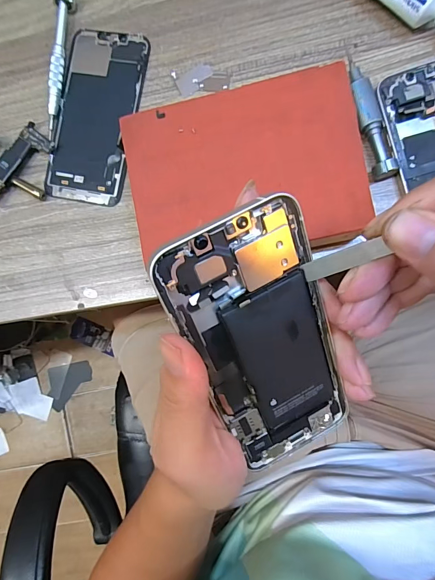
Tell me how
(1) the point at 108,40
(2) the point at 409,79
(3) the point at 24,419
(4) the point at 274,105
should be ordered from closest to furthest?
(4) the point at 274,105 → (2) the point at 409,79 → (1) the point at 108,40 → (3) the point at 24,419

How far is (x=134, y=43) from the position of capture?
0.304m

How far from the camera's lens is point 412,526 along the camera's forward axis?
0.277 m

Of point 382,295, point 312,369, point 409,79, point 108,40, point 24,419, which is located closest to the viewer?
point 382,295

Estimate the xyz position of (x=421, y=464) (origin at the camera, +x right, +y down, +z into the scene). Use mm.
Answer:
(210, 181, 368)

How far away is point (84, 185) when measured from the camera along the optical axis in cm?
29.9

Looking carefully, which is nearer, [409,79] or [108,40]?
[409,79]

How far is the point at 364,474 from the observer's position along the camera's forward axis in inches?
12.82

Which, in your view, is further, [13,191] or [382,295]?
[13,191]

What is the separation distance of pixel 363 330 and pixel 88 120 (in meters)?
0.274

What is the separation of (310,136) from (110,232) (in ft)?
0.556

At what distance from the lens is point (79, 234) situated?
29.8 centimetres

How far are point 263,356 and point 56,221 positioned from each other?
222mm

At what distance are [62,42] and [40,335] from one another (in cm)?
92.5

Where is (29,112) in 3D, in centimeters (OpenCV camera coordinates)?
(-16.2, -15.2, 30.7)

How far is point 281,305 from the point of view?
6.68 inches

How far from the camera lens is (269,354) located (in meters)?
0.178

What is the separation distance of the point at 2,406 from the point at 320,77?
1177mm

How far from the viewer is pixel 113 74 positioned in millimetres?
303

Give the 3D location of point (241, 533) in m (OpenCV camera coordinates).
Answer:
(0.024, 0.239, 0.337)

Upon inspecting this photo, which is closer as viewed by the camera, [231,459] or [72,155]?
[231,459]

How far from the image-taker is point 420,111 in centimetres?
27.6

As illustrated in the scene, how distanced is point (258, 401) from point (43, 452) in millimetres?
1120
